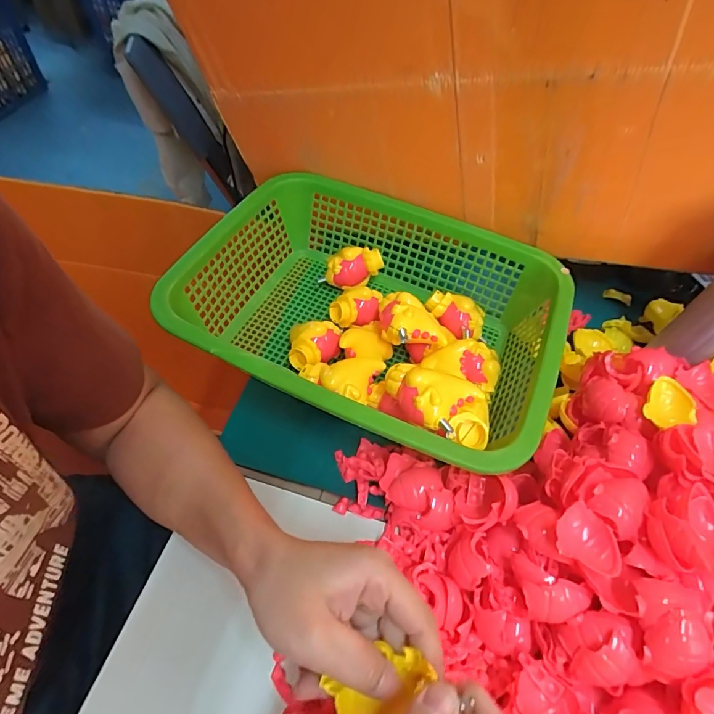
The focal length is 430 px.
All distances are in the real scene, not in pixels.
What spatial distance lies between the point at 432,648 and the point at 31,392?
26.8cm

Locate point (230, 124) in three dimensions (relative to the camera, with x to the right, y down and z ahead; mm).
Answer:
(-139, -255, 474)

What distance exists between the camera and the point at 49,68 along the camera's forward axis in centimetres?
196.2

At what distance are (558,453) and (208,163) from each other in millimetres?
769

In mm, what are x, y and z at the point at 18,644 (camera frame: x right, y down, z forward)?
(-203, 172, 259)

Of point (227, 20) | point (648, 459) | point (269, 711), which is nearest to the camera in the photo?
point (269, 711)

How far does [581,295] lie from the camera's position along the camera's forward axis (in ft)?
1.902

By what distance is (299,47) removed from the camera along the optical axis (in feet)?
1.130

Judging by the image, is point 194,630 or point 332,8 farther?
point 194,630

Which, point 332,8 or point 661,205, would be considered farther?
point 661,205

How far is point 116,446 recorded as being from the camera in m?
0.346

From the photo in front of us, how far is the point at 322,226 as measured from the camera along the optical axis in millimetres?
520

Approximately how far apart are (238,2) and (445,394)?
0.359 metres

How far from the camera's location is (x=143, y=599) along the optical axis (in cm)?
32.3

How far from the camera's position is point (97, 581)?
0.375m

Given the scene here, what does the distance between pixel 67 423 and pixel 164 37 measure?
2.448 feet

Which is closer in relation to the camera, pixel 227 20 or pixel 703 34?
pixel 703 34

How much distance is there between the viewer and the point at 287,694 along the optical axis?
29.6 cm

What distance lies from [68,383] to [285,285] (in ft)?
0.910

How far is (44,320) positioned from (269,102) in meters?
0.321

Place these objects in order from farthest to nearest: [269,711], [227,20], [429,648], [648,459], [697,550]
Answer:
1. [227,20]
2. [648,459]
3. [269,711]
4. [697,550]
5. [429,648]

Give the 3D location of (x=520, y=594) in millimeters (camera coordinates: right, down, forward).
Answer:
(110, 159, 290)

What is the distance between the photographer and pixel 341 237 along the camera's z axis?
20.53 inches
